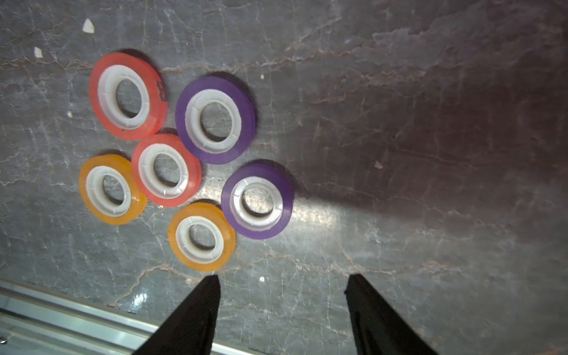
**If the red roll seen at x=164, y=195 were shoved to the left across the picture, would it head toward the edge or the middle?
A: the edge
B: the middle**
A

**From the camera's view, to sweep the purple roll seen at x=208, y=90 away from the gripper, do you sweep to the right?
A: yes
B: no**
B

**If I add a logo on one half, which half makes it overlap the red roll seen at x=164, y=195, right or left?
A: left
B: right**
A

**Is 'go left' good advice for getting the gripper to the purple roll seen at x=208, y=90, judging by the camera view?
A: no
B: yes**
B

